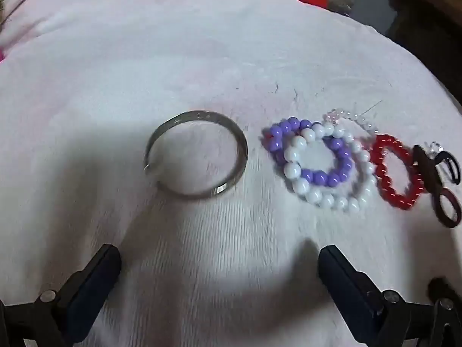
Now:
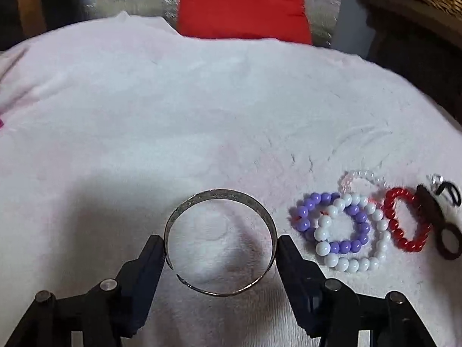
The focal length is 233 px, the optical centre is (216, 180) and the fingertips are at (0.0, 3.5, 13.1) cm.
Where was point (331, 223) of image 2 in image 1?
[305, 146]
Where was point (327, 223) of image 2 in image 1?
[301, 145]
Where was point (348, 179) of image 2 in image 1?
[335, 115]
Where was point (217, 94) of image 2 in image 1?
[216, 29]
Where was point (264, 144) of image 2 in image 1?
[250, 72]
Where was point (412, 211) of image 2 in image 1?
[404, 166]
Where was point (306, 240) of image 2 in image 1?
[276, 163]
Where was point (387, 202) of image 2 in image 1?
[376, 146]
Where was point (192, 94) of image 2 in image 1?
[192, 30]
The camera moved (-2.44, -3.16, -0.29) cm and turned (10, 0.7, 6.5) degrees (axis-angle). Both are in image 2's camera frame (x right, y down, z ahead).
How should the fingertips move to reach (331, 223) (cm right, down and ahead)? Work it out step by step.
Match in image 1: (305, 146)
Lens distortion: too large to triangulate
Depth ≈ 14.2 cm
Right of the camera ≈ 7.7 cm
Down from the camera ≈ 2.9 cm
Offset = (right, down, depth) − fingertips = (7.7, 2.9, 14.2) − (0.0, 3.5, 13.1) = (7.7, -0.6, 1.1) cm
Between the fingers? no
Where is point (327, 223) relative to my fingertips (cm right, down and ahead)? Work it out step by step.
Match in image 1: (301, 145)
Lens distortion: too large to triangulate
Depth ≈ 14.2 cm
Right of the camera ≈ 7.5 cm
Down from the camera ≈ 2.9 cm
Offset = (right, down, depth) − fingertips = (7.5, 2.9, 14.2) − (0.0, 3.5, 13.1) = (7.5, -0.6, 1.1) cm
Between the fingers? no
